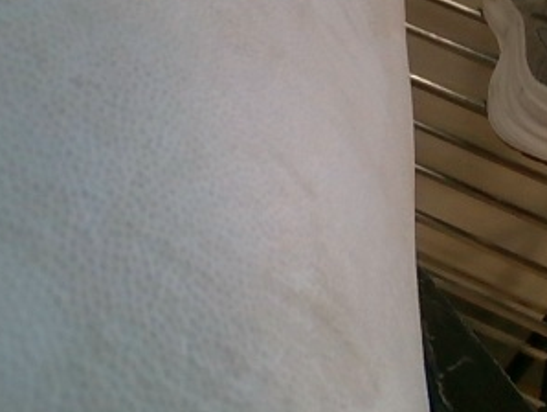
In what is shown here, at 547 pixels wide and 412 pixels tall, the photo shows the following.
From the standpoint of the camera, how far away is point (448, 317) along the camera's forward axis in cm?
7.9

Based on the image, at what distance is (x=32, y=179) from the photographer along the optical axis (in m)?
0.065

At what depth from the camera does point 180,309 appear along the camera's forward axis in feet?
0.212

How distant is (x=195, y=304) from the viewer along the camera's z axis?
0.213ft

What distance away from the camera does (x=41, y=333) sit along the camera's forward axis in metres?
0.061

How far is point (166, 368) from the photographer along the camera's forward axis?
63mm

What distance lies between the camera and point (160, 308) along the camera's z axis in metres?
0.064

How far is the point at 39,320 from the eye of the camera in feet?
0.201
